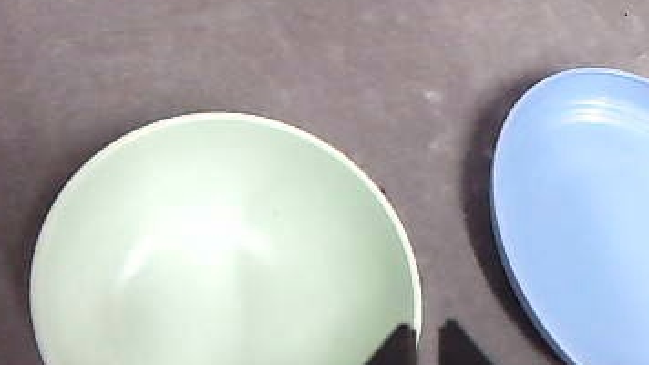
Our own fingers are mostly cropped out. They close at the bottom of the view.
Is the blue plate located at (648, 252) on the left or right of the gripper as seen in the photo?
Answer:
right
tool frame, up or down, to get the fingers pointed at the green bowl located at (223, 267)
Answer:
down
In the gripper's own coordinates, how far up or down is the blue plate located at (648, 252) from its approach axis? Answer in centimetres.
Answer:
14.2 down
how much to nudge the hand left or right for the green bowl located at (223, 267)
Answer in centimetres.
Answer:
8.6 to the left
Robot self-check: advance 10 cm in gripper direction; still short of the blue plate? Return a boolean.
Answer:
true
